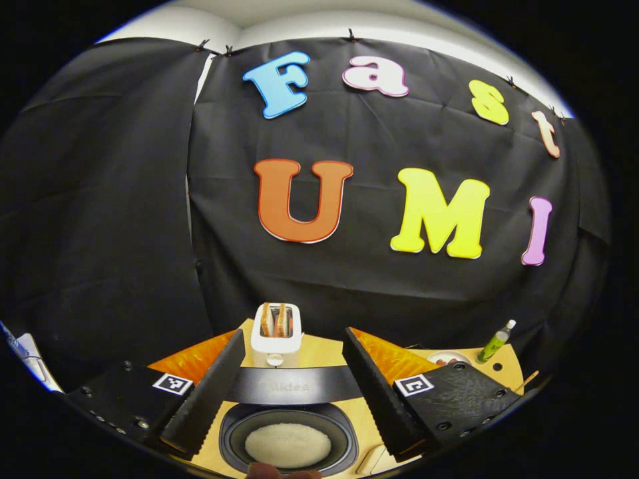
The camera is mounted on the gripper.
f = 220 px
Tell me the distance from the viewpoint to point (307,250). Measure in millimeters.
668 millimeters

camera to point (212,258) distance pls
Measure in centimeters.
73.2 centimeters

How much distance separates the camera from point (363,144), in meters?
0.579 meters

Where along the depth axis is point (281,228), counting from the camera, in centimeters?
67.6 centimeters

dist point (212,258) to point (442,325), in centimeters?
91.8 centimeters

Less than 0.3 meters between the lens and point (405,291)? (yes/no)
No

